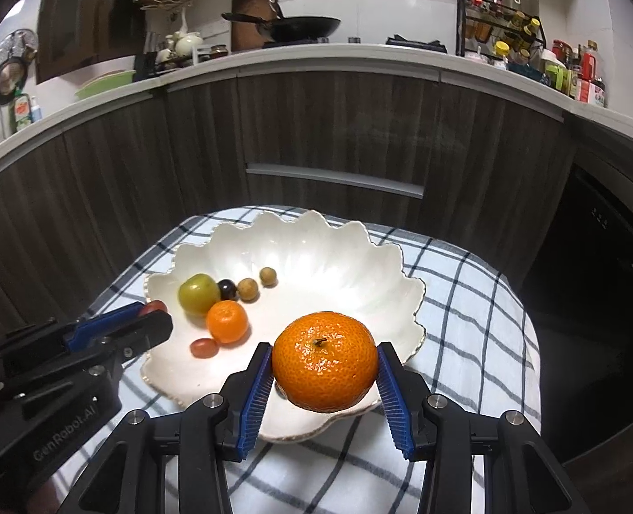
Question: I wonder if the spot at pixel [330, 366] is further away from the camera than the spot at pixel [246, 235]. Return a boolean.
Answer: False

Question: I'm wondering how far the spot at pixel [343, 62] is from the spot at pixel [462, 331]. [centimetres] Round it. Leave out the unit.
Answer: 68

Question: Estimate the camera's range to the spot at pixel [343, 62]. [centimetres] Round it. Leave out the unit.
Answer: 59

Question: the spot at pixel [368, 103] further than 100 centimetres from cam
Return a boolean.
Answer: False

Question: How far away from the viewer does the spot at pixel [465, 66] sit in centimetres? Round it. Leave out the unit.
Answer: 46

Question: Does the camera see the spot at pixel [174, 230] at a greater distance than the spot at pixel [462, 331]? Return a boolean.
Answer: True

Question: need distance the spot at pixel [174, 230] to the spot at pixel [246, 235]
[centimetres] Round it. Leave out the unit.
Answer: 19

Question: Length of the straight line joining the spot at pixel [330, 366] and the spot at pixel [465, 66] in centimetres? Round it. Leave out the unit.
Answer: 70

